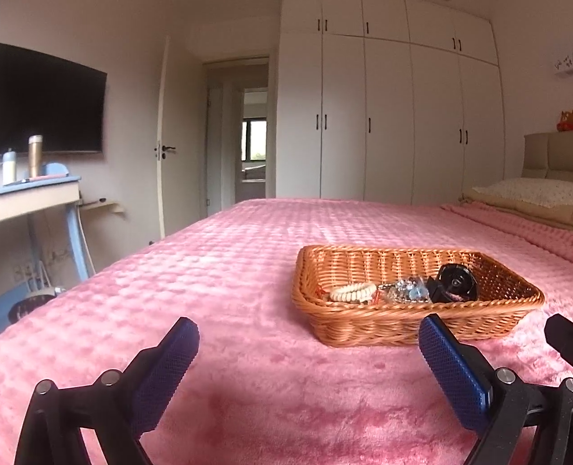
Question: How far is the pink plush bedspread at [264, 415] away from the surface at [270, 373] (metres)?
Answer: 0.05m

Question: Along the viewing direction, how far away is the pink plush bedspread at [264, 415] (metres)?
Answer: 0.17m

Question: I'm wondering how far the surface at [483, 63] is from the surface at [443, 146]. (Unit: metres)
Answer: 1.05m

Question: what's the real distance the surface at [285, 63] to the surface at [166, 430]
(Unit: metres)
Answer: 2.43m

